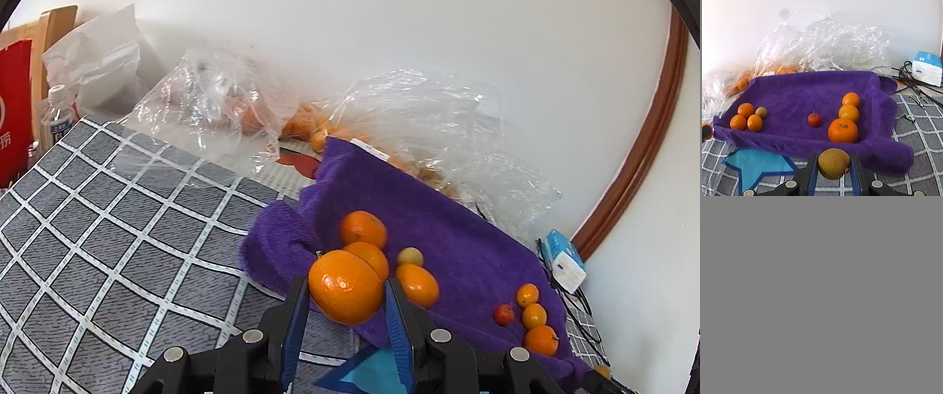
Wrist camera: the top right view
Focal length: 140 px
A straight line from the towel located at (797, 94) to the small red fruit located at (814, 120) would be 12.3 cm long.
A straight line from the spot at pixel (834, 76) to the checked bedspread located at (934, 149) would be 25.8 cm long.
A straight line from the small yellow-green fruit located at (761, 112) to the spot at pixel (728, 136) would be 8.5 cm long.
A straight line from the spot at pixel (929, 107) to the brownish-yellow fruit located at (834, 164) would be 25.4 cm long.
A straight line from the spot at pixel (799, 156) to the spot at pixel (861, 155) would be 9.2 cm long.
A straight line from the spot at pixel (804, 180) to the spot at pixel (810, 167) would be 1.5 cm long.
